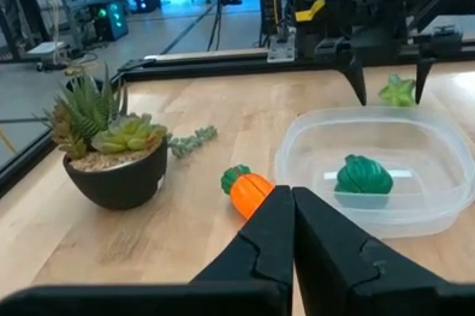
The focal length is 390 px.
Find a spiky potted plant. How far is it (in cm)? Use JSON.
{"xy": [113, 142], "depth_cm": 37.3}
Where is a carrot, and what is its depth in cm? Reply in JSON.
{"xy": [247, 185], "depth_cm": 35.3}
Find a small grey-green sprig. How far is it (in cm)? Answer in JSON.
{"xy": [182, 145], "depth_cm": 48.6}
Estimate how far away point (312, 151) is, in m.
0.437
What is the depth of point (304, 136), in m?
0.424
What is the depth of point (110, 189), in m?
0.368
